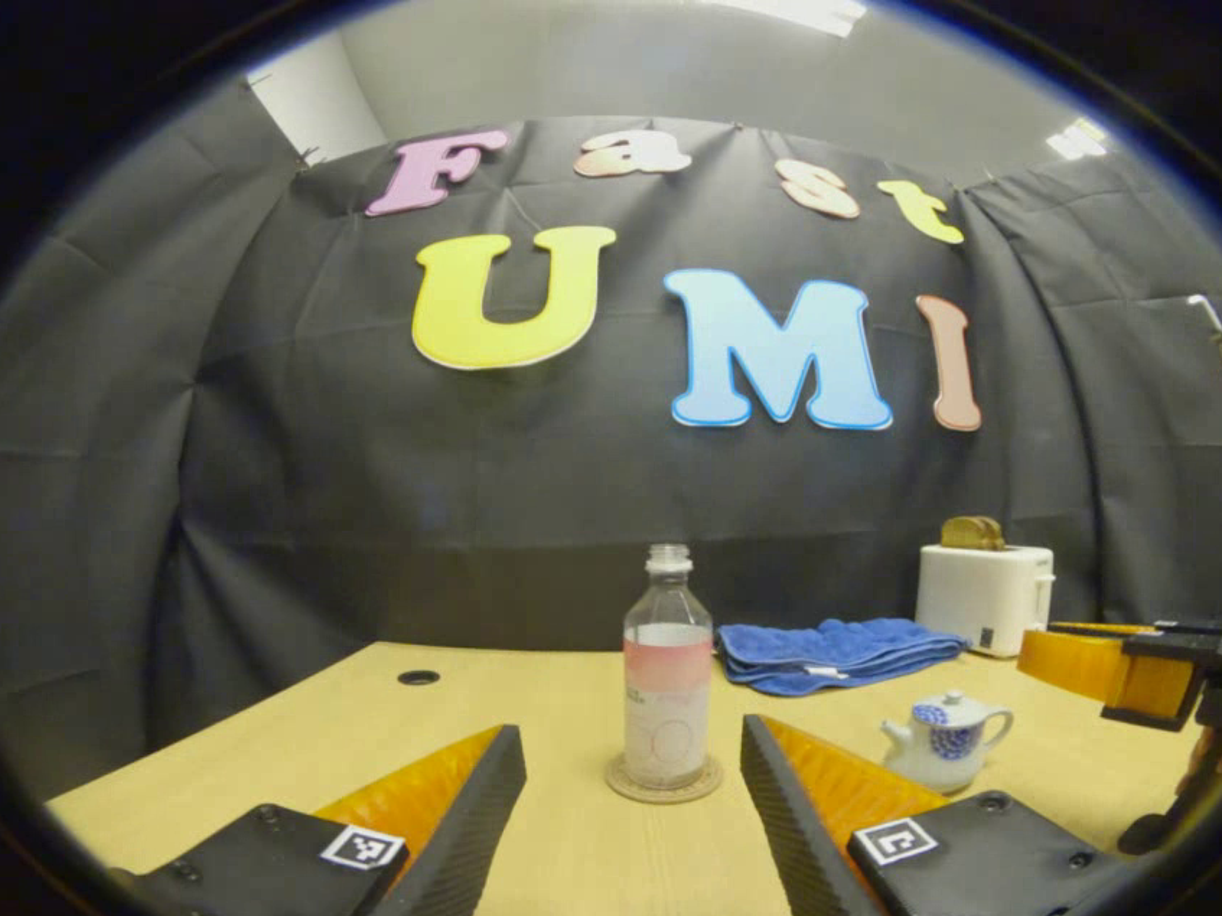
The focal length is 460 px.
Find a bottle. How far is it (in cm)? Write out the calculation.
Pixel: (668, 680)
Endpoints: (625, 666), (710, 666)
Apparent size = 710 - 625 = 85 px
Real size ≈ 6.1 cm
Distance from the camera = focal length · real size / apparent size = 460 · 6.1 / 85 = 33.0 cm
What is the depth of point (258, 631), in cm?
63.8
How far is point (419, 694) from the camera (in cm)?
50.1
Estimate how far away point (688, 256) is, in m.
0.664
